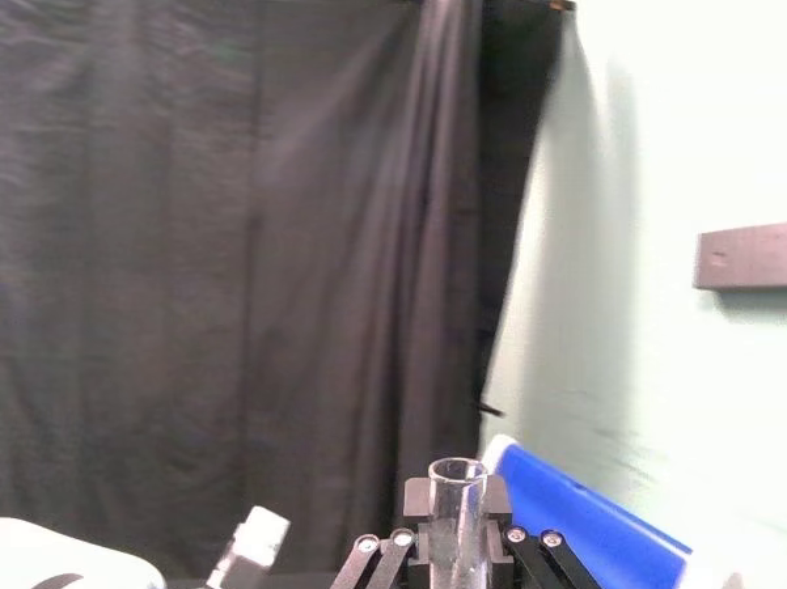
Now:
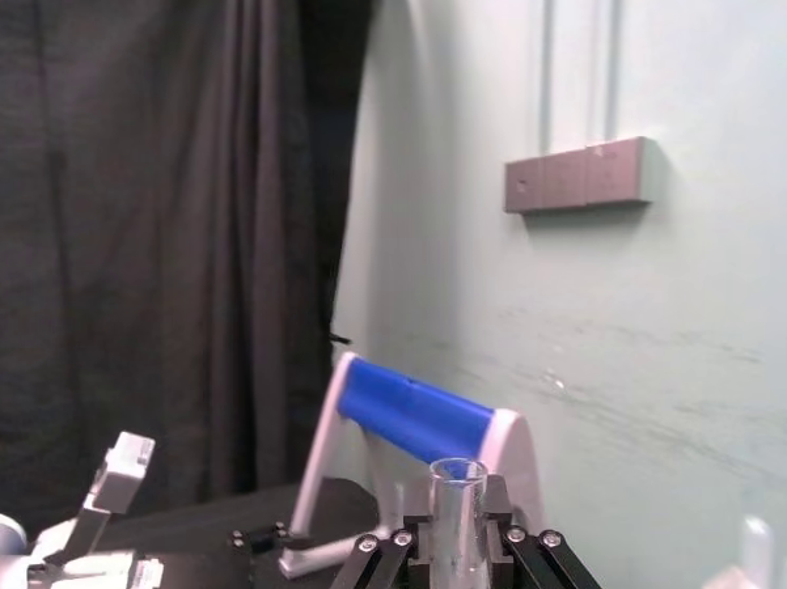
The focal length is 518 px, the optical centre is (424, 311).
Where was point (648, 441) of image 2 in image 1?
out of view
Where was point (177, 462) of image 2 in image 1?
[319, 516]
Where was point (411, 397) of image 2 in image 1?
[577, 506]
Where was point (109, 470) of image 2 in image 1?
[237, 552]
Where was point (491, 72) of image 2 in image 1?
[683, 135]
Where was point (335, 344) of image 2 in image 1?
[486, 415]
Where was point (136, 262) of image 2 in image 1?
[307, 316]
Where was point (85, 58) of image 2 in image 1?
[288, 135]
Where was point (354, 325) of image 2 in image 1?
[507, 397]
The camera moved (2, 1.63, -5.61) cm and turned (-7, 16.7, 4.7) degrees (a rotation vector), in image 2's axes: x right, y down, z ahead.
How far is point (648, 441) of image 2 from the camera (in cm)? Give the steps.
Same point in image 1: out of view, so can't triangulate
Depth ≈ 72.9 cm
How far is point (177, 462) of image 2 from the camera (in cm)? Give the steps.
Same point in image 1: (319, 516)
Lens distortion: small
Without the rotation = (319, 516) rotated by (7, -16.7, -4.7) degrees = (172, 477)
Shift in y = 477 − 462 = 15 px
Pixels from centre = 477 − 311 = 166 px
Depth = (focal length × move down − pixels from centre × move ahead) ÷ shift = (518 × 1.63 − 166 × (-5.61)) ÷ 15 = (844.34 − (-931.26)) ÷ 15 = 1775.6 ÷ 15 = 118.4 cm
